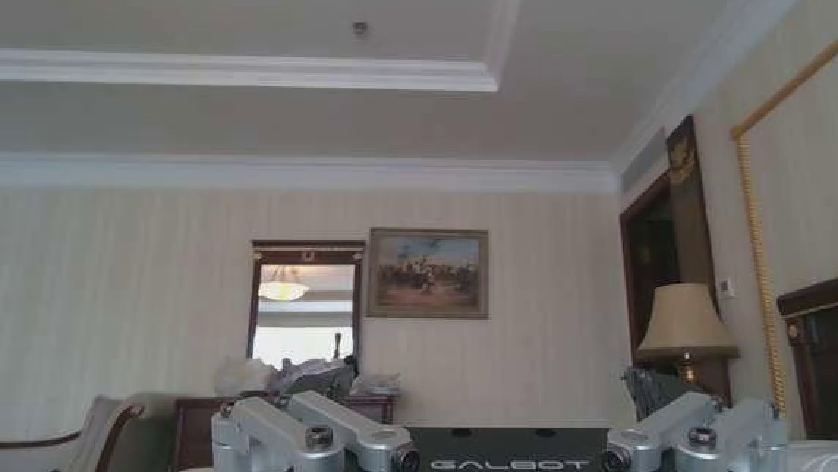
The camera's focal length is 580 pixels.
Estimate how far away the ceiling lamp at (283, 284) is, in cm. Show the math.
Real span ~ 26.0 cm
Endpoints: (264, 297), (298, 275)
Span in pixels = sqrt((298 - 264)**2 + (297 - 275)**2) = 40 px
Distance from the camera = focal length * real span / span in pixels = 580 * 26.0 / 40 = 377.0 cm
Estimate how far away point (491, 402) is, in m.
3.706
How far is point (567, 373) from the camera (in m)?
3.794
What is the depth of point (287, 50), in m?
3.008
